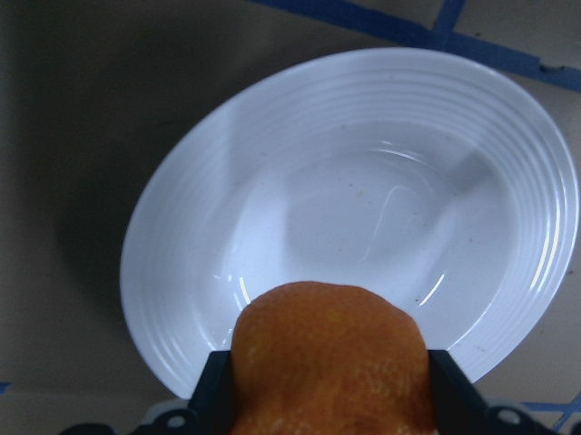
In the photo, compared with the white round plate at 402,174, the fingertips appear lower.
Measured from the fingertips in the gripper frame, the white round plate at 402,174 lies 4 cm to the right, 7 cm up and 5 cm forward.
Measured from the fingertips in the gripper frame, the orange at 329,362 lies 0 cm to the right, 1 cm up and 2 cm back.
